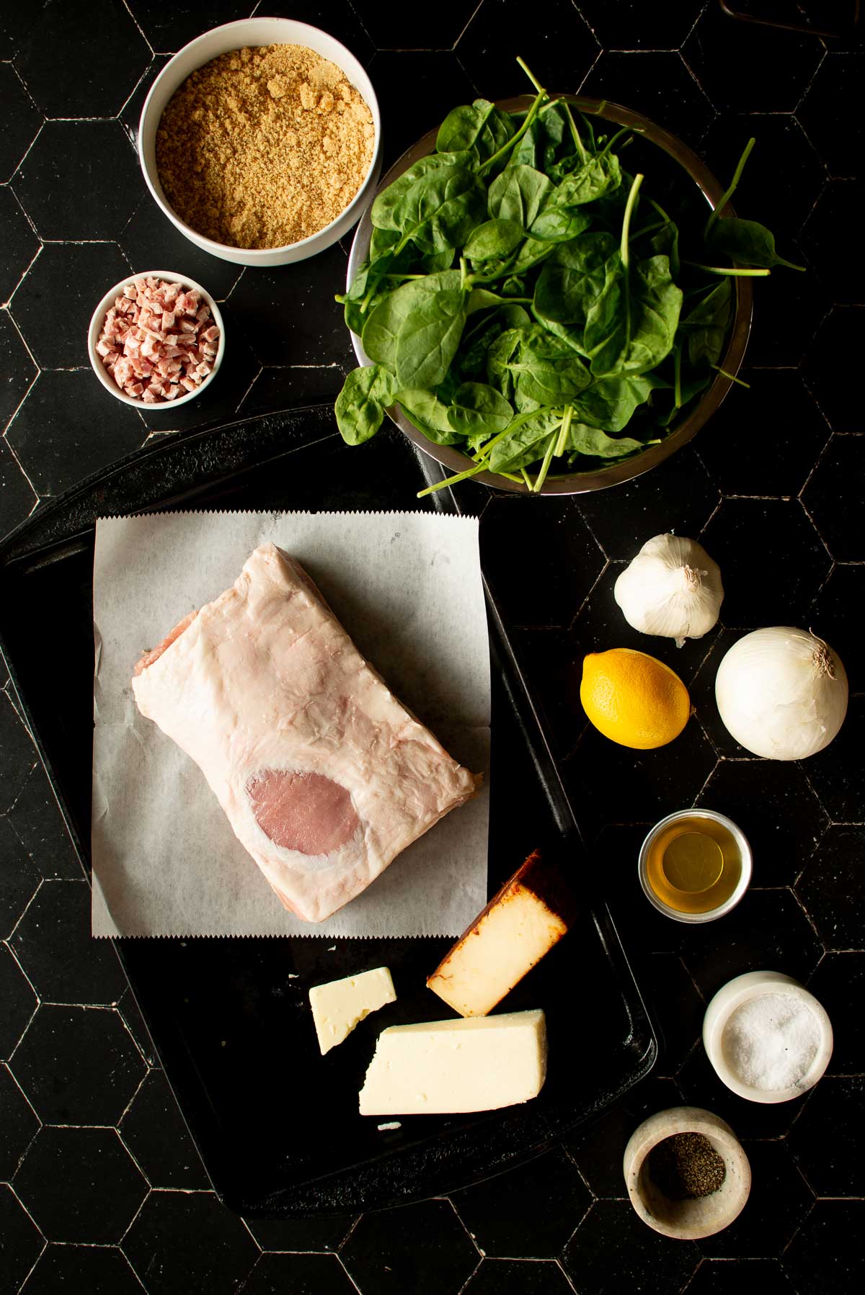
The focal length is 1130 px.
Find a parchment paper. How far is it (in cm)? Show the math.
Location: (174, 796)
Edge pixels: (158, 933), (400, 513)
Size in pixels = √((400 − 158)² + (933 − 513)²) = 485 px
Real size ≈ 33.2 cm
Depth = focal length × real size ÷ size in pixels = 1130 × 33.2 ÷ 485 = 77.4 cm
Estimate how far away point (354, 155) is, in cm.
78.0
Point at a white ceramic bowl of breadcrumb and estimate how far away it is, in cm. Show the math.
Location: (258, 137)
Edge pixels: (191, 42), (321, 249)
Size in pixels = √((321 − 191)² + (249 − 42)²) = 244 px
Real size ≈ 16.9 cm
Depth = focal length × real size ÷ size in pixels = 1130 × 16.9 ÷ 244 = 78.3 cm
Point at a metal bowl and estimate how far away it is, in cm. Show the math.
Location: (689, 417)
Edge pixels: (576, 491), (595, 99)
Size in pixels = √((595 − 576)² + (491 − 99)²) = 392 px
Real size ≈ 23.6 cm
Depth = focal length × real size ÷ size in pixels = 1130 × 23.6 ÷ 392 = 68.0 cm
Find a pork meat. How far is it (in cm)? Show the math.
Location: (298, 736)
Edge pixels: (207, 603), (387, 865)
Size in pixels = √((387 − 207)² + (865 − 603)²) = 318 px
Real size ≈ 20.9 cm
Depth = focal length × real size ÷ size in pixels = 1130 × 20.9 ÷ 318 = 74.3 cm
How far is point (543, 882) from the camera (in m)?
0.759
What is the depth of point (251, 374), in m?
0.839
